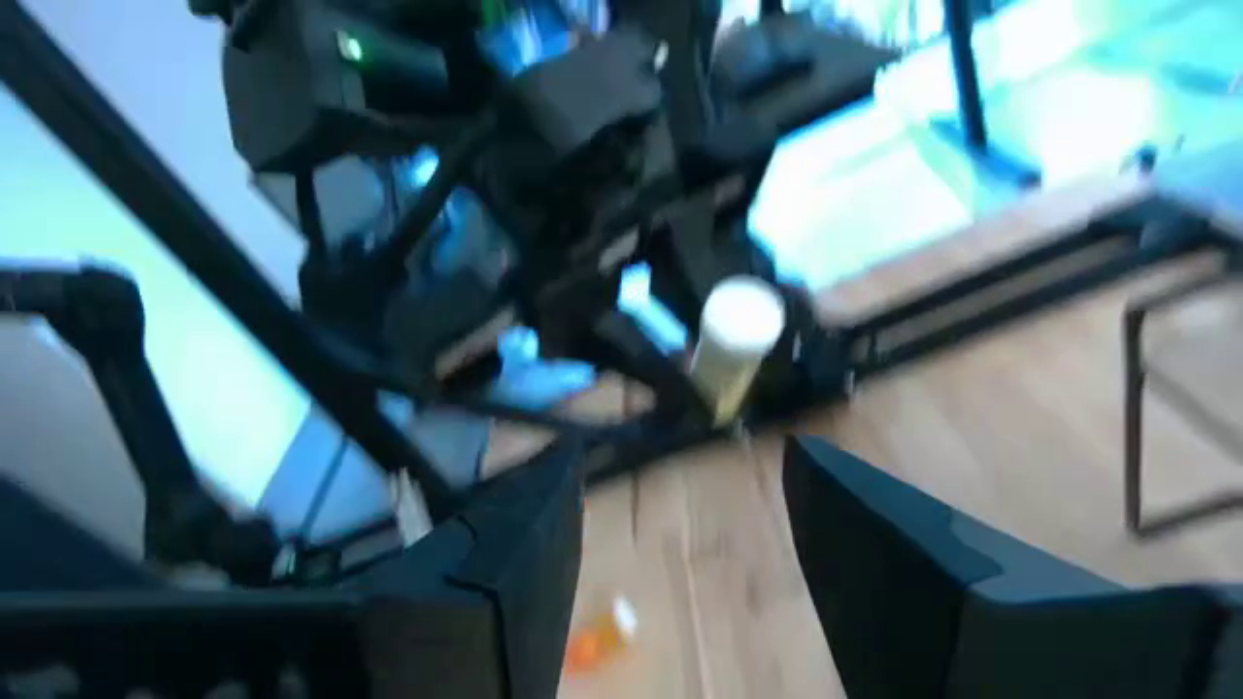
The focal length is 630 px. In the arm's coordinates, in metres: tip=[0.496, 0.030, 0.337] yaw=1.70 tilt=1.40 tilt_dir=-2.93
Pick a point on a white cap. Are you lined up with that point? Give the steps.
White cap: at (744, 309)
Where the gripper would land, going straight down: below the image
Offset right in the image ≈ 0.012 m
Offset up in the image ≈ 0.124 m
Image right, in the arm's axes = (cos(yaw), sin(yaw)) = (cos(1.70), sin(1.70)) = (-0.129, 0.992)
Image up, in the arm's axes = (-sin(yaw), cos(yaw)) = (-0.992, -0.129)
Move = offset right × image right + offset up × image up = 0.012 × (-0.129, 0.992) + 0.124 × (-0.992, -0.129) = (-0.125, -0.004) m
New position = tip + move = (0.496, 0.030) + (-0.125, -0.004) = (0.371, 0.026) m
Distance to move = √((-0.125)² + (-0.004)²) = 0.125 m
Lined up (within 0.02 m)? 0.125 ≥ 0.02, so no
